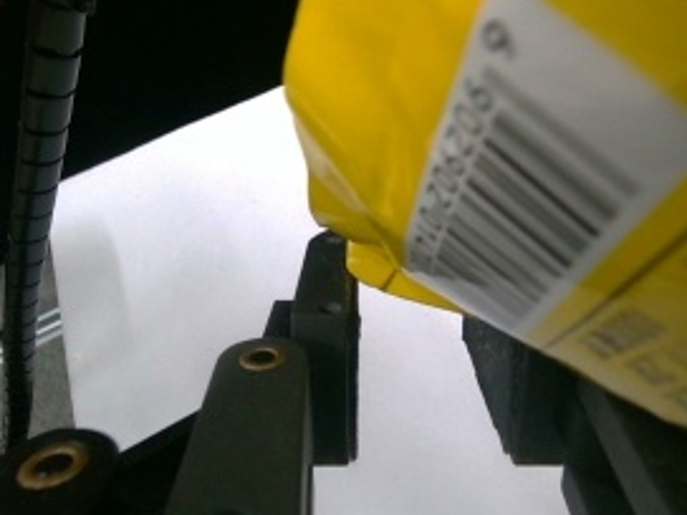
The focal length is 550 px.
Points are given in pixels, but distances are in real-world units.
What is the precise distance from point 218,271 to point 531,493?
18.9 centimetres

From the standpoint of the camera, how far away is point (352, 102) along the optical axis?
7.7 centimetres

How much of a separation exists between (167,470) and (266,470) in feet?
0.08

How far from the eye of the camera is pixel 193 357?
271mm

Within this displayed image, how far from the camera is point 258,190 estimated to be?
1.107ft

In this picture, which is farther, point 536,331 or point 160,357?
point 160,357

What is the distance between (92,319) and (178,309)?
50 millimetres

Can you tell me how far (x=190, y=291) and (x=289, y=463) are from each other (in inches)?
9.37

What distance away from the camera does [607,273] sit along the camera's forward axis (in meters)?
0.06

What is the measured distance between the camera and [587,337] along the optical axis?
0.07m

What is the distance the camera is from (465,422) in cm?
21.9

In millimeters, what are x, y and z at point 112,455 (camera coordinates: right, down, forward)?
(-32, 28, 79)

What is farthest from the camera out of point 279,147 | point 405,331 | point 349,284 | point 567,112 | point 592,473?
point 279,147

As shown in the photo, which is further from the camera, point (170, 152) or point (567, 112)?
point (170, 152)

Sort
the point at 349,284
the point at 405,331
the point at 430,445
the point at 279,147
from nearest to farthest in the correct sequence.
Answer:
the point at 349,284
the point at 430,445
the point at 405,331
the point at 279,147

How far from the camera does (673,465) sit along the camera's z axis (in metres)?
0.07

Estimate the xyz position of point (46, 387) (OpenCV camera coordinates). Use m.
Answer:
(-0.596, 0.262, 1.138)

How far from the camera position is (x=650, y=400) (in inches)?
2.86

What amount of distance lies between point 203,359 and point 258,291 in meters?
0.04

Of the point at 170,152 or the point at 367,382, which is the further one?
the point at 170,152

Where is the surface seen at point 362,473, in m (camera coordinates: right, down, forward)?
(0.008, 0.084, 0.216)

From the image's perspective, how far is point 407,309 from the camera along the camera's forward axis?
0.26 m
